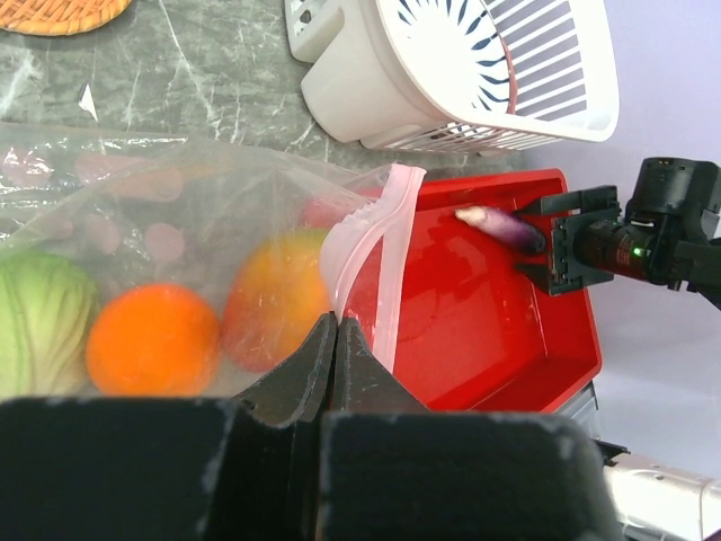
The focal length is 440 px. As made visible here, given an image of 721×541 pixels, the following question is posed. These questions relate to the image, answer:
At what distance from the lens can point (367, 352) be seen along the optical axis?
0.356ft

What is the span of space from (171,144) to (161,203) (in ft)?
0.165

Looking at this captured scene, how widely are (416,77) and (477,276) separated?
1.077 ft

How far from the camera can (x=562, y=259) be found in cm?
51.9

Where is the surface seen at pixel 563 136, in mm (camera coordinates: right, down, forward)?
(206, -137, 440)

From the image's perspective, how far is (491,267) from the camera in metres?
0.605

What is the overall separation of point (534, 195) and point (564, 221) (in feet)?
0.434

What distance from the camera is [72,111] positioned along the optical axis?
0.316 meters

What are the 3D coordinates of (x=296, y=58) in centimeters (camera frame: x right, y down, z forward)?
(-6.1, -21.2, 43.1)

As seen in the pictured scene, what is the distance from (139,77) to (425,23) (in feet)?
0.995

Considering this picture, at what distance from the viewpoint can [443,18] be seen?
1.630ft

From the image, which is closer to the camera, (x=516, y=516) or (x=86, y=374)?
(x=516, y=516)

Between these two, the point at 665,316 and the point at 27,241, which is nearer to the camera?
the point at 27,241

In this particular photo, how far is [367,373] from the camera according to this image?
94mm

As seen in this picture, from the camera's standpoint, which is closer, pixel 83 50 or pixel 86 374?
pixel 86 374

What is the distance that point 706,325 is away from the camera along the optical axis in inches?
24.03

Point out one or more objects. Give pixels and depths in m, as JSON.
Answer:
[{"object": "zip-top bag", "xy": [170, 192], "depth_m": 0.354}, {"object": "cabbage ball", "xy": [39, 316], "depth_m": 0.244}]

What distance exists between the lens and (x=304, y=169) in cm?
43.5
